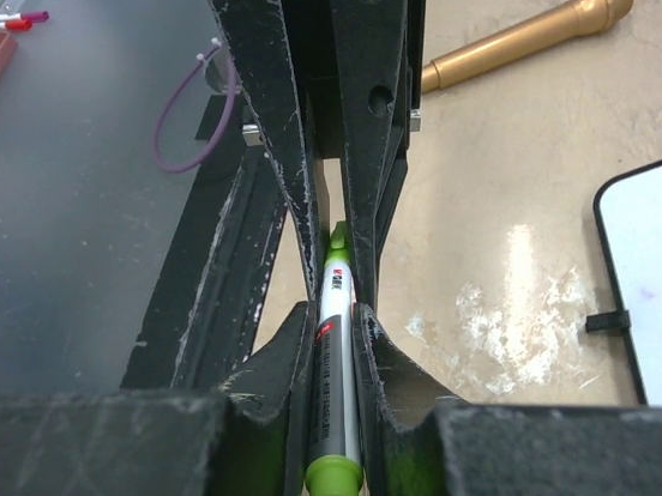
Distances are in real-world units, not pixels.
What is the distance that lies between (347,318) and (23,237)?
0.519 m

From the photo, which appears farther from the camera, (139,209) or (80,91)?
(80,91)

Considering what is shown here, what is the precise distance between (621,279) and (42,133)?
2.133ft

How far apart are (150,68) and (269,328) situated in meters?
0.392

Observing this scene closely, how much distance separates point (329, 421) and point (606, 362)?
0.349 meters

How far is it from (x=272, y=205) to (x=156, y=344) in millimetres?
173

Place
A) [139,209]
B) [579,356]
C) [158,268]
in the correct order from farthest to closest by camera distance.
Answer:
1. [139,209]
2. [158,268]
3. [579,356]

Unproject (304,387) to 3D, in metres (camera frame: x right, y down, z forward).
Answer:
(-0.005, 0.026, 0.088)

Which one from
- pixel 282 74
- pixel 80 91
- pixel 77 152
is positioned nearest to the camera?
pixel 282 74

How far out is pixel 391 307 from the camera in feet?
1.357

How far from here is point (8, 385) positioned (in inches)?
17.38

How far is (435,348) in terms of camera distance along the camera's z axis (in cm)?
39.0

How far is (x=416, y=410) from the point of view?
0.230 ft

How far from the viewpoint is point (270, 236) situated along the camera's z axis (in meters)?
0.466

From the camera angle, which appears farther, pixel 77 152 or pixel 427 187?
pixel 77 152

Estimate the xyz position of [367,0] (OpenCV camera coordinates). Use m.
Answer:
(0.010, -0.070, 0.133)

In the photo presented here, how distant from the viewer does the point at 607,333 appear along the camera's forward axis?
0.367 metres

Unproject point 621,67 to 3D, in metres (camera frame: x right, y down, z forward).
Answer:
(0.300, -0.186, 0.480)

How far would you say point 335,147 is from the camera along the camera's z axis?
0.196m

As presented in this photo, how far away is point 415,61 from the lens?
0.174 meters

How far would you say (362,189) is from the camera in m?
0.159

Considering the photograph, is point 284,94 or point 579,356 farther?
point 579,356

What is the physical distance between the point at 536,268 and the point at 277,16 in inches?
13.38
